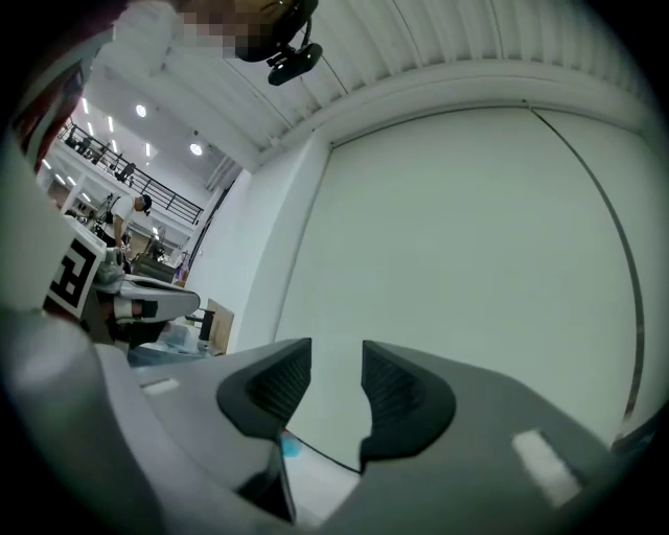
distance from the surface at 444,274 to the plain white wall seen at 460,231 is roughly 18.1 cm
Weighing the plain white wall seen at 460,231 against the surface at 306,258 for camera distance, the nearer is the plain white wall seen at 460,231.
The vector from the surface at 460,161 to the surface at 446,269 has a length of 58.0 cm.
